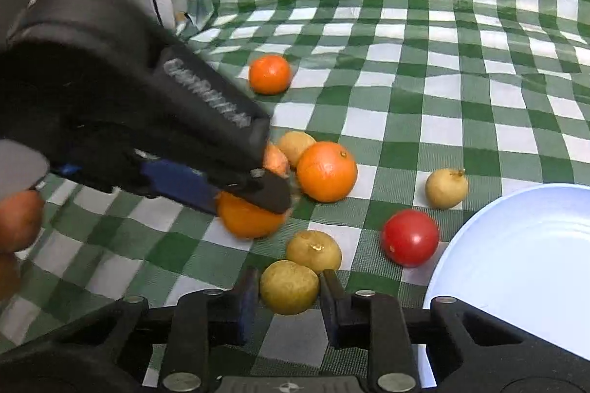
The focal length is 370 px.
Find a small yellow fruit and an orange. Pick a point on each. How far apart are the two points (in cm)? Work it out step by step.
Small yellow fruit: at (288, 285), depth: about 13.3 cm
Orange: at (326, 169), depth: about 22.5 cm
Offset in the image plane: about 5.4 cm
Depth offset = 22.5 - 13.3 = 9.2 cm
Distance = sqrt(offset in the image plane^2 + depth offset^2) = sqrt(5.4^2 + 9.2^2) = 10.7 cm
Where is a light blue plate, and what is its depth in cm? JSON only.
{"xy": [570, 263], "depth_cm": 16.5}
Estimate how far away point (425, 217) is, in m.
0.191
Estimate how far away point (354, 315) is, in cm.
9.6
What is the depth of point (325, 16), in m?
0.443
